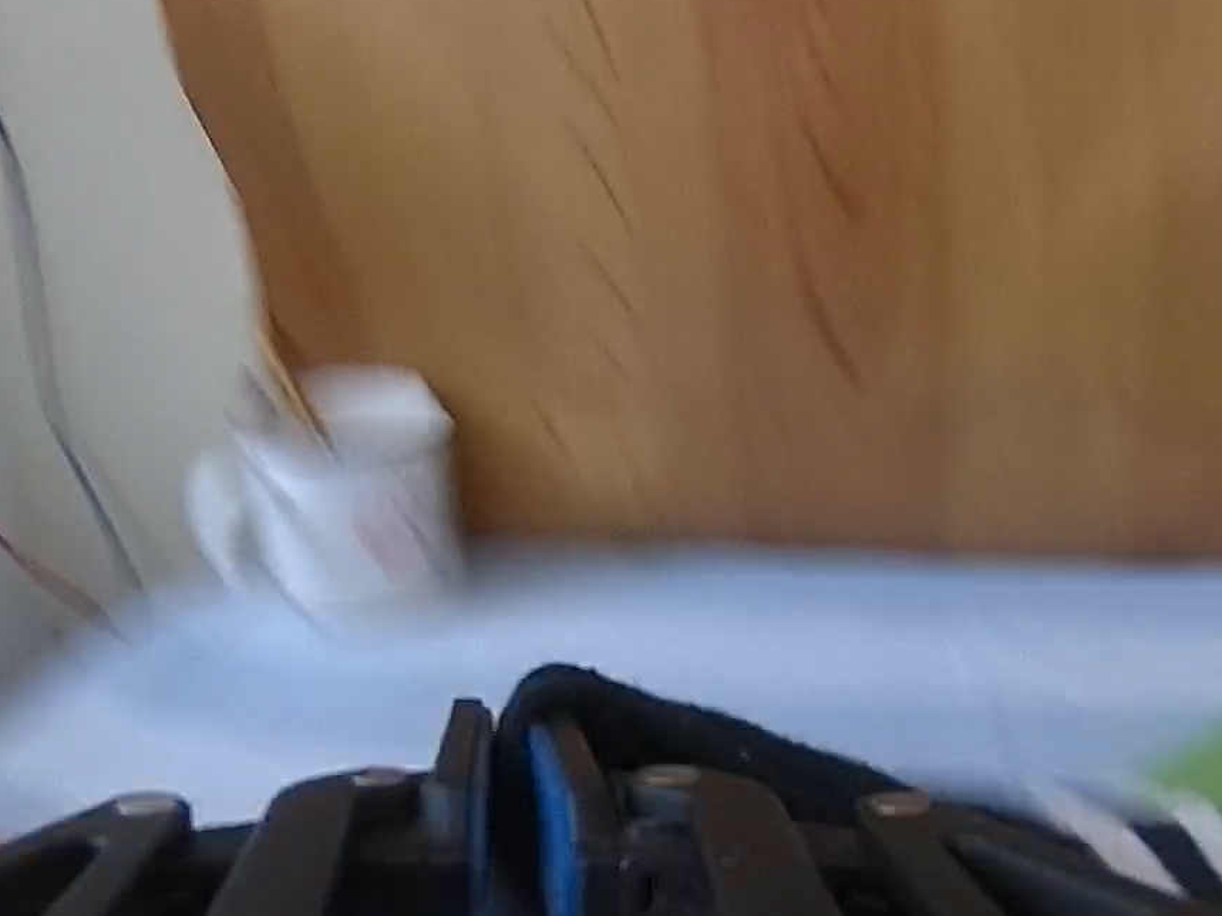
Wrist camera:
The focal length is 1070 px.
width of the mug at pixel (342, 524) in millimeters? -> about 117 mm
Which has the lower depth value, the wooden headboard at pixel (895, 23) or the mug at pixel (342, 524)? -> the wooden headboard
